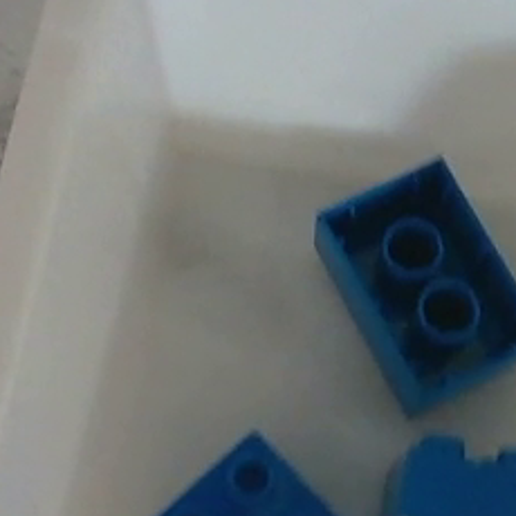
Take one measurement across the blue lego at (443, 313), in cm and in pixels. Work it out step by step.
Physical span ~ 4.8 cm
Opposite edges: (377, 187), (480, 381)
Span in the image = sqrt((480 - 377)**2 + (381 - 187)**2) = 220 px
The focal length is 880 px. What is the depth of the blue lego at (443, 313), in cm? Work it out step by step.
Depth = focal length * physical span / span in the image = 880 * 4.8 / 220 = 19.2 cm
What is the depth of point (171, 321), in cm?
20.9
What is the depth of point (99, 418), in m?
0.20
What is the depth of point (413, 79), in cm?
17.5
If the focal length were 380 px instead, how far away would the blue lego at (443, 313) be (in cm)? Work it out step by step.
Depth = focal length * physical span / span in the image = 380 * 4.8 / 220 = 8.3 cm
